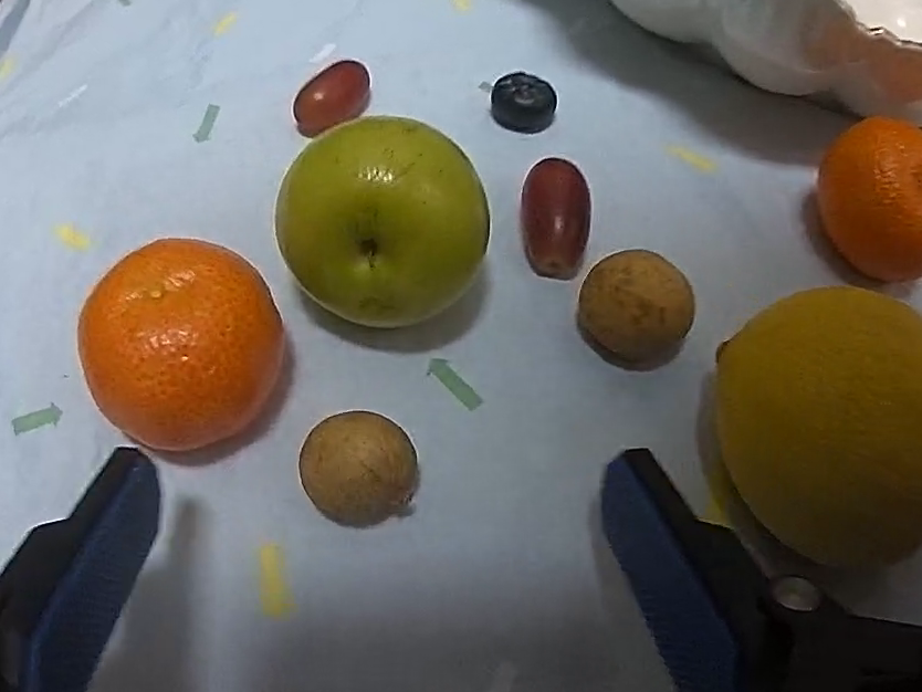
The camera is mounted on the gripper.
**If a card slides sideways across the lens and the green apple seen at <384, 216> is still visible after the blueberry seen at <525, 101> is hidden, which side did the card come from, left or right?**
right

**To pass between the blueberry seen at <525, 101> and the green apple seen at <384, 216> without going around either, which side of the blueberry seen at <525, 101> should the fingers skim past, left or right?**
left

